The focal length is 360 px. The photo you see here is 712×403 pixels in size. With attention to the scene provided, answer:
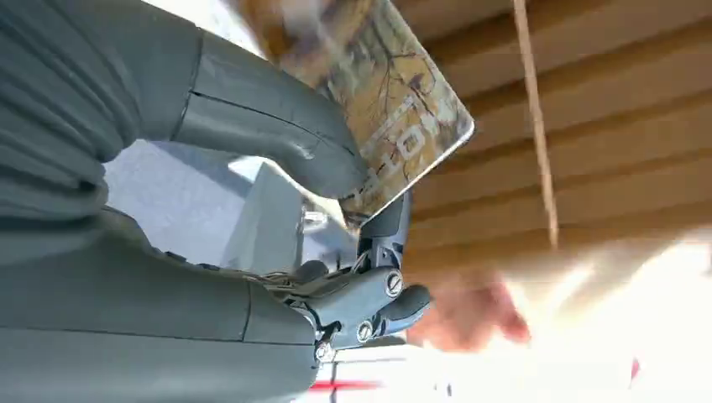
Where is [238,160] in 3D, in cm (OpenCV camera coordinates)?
(-48.3, -17.7, 148.8)

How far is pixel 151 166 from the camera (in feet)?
5.215

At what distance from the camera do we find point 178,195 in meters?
1.767

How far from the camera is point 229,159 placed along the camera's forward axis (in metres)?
1.523

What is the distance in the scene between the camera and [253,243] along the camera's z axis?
4.360 ft

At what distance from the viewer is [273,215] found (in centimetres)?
141.7

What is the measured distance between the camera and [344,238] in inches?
87.39

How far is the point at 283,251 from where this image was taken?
1.405 metres

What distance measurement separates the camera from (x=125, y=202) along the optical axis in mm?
1817

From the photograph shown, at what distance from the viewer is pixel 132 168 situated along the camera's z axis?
1.591m
